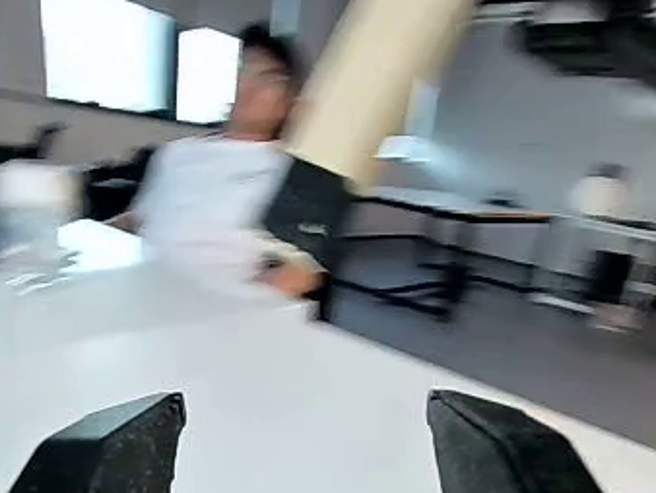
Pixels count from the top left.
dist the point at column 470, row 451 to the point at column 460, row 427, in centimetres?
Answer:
about 0.5 centimetres
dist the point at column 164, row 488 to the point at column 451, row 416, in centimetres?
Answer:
about 4.7 centimetres
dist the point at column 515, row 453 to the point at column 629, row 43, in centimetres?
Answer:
about 22.0 centimetres
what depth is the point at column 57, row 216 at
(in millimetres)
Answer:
about 756 millimetres
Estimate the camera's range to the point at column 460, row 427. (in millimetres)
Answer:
about 82 millimetres
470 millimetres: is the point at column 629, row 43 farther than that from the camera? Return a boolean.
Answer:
false
